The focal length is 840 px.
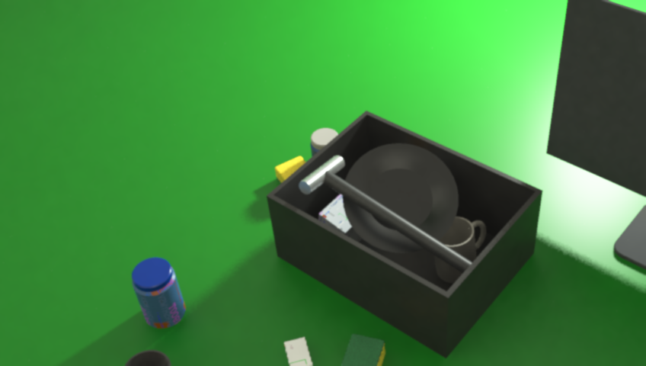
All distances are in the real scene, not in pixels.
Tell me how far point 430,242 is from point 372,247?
0.695 feet

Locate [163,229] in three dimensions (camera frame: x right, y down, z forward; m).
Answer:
(-0.332, 0.096, 1.744)

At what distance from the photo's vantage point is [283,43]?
2197mm

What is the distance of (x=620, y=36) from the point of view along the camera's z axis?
1.404m

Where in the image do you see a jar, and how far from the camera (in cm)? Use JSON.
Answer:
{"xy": [158, 293], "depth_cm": 148.6}

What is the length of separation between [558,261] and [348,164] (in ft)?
1.494

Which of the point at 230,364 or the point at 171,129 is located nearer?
the point at 230,364

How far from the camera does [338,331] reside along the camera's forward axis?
152.2 cm

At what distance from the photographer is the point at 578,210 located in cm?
168.6

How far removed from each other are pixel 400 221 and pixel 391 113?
0.519 metres

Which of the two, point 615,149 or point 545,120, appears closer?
point 615,149

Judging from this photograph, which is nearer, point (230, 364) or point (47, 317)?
point (230, 364)

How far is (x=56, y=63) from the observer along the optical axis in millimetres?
2214

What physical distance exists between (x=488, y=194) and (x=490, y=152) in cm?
26.1

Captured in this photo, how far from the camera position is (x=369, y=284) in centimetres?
148.6

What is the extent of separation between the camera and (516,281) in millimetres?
1570

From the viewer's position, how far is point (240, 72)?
6.946 feet

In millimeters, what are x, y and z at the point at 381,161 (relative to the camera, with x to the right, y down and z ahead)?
(110, -41, 1579)
